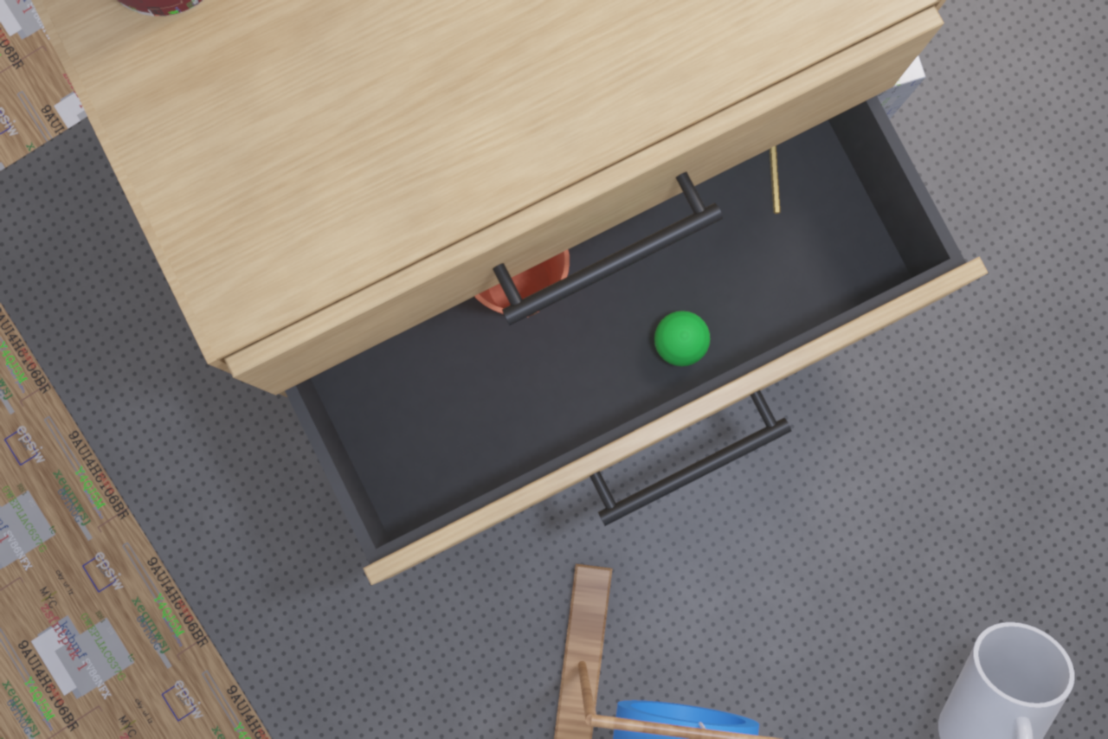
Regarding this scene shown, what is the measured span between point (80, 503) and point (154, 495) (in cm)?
100.6

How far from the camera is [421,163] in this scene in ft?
2.793

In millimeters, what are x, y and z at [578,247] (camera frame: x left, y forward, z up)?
(-18, 1126, 90)

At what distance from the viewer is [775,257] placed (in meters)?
1.126

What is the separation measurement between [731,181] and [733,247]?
50 mm

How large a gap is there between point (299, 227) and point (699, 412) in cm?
29.3

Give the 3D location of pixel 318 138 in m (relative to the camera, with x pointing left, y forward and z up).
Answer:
(0.131, 0.853, 0.129)

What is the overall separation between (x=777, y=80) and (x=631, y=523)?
0.496 m

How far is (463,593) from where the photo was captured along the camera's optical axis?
1.250 metres

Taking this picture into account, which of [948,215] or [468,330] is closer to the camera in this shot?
[468,330]

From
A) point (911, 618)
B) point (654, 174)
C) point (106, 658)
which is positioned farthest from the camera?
point (106, 658)

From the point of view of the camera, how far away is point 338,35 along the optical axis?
858 millimetres

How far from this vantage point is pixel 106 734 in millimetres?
2166

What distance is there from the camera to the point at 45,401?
7.250 feet

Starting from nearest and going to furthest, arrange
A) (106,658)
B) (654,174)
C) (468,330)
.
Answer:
(654,174), (468,330), (106,658)

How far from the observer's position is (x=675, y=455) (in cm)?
126.0

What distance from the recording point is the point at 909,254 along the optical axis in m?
1.103

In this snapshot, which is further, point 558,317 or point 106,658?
point 106,658

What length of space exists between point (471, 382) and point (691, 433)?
23.0cm

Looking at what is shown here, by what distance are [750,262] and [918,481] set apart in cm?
26.6

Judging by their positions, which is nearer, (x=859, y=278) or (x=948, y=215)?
(x=859, y=278)

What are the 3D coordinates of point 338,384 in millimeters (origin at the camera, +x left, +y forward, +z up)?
(158, 1117, -11)

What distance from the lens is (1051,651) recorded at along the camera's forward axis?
1.051 metres
